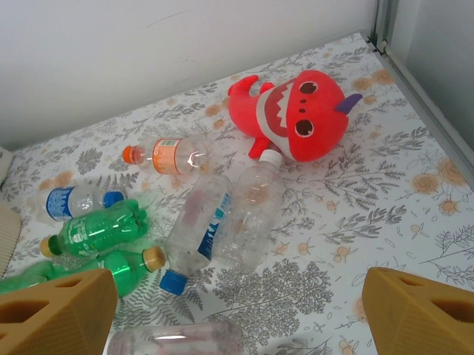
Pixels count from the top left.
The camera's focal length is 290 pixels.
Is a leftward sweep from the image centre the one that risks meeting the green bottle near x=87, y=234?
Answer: Yes
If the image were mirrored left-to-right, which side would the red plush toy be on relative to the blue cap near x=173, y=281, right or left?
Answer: Left
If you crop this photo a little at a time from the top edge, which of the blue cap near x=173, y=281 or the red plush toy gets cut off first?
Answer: The red plush toy
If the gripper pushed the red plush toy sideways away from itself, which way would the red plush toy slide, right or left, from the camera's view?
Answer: Right
